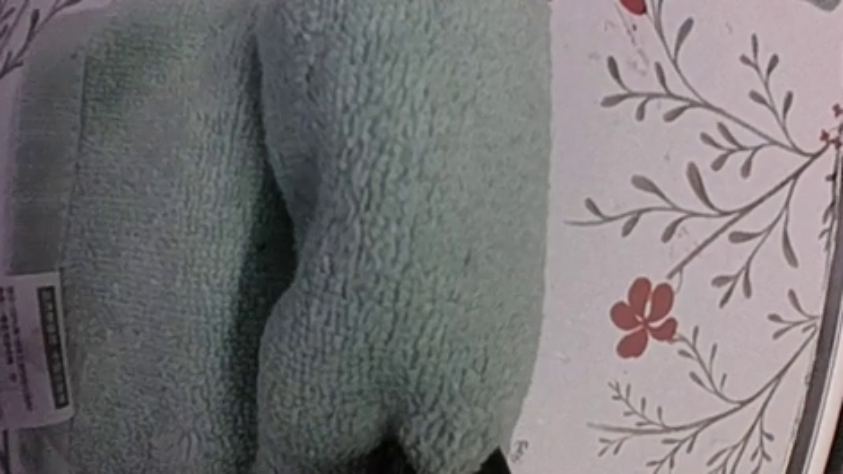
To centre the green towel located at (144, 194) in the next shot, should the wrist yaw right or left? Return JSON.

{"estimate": "left"}

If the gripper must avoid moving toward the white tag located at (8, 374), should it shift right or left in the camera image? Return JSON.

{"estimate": "right"}

